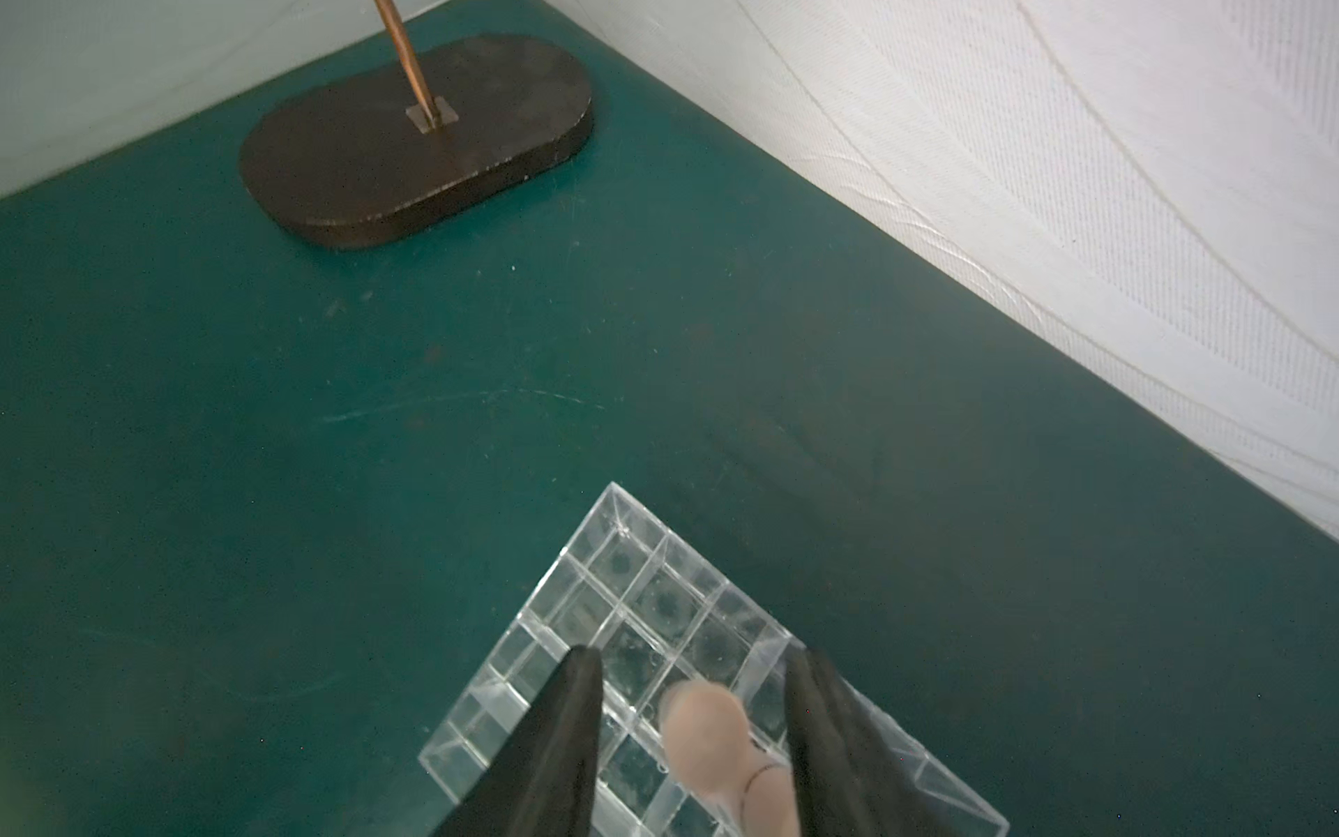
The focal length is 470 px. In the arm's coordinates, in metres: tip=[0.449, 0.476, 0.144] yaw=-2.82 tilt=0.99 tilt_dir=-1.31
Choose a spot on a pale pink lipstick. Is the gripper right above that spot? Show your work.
Pale pink lipstick: at (705, 731)
Spot straight below the gripper: (656, 686)
Offset right in the image ≈ 0.004 m
Offset up in the image ≈ -0.009 m
Image right, in the arm's axes = (cos(yaw), sin(yaw)) = (cos(-2.82), sin(-2.82)) = (-0.949, -0.316)
Image up, in the arm's axes = (-sin(yaw), cos(yaw)) = (0.316, -0.949)
Move = offset right * image right + offset up * image up = 0.004 * (-0.949, -0.316) + (-0.009) * (0.316, -0.949) = (-0.007, 0.007) m
Target = tip + move = (0.449, 0.476) + (-0.007, 0.007) = (0.442, 0.483) m
Distance to move = sqrt((-0.007)^2 + 0.007^2) = 0.010 m
Lined up (within 0.02 m)? 0.010 < 0.02, so yes
